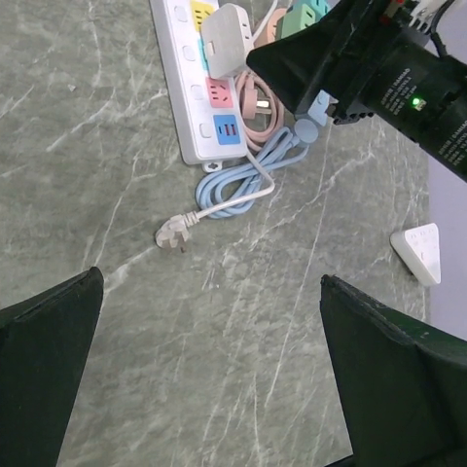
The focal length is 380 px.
Direction to move the gripper sideways, away from the power strip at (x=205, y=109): right.
Vertical direction in the photo, the white adapter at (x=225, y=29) to the power strip: down.
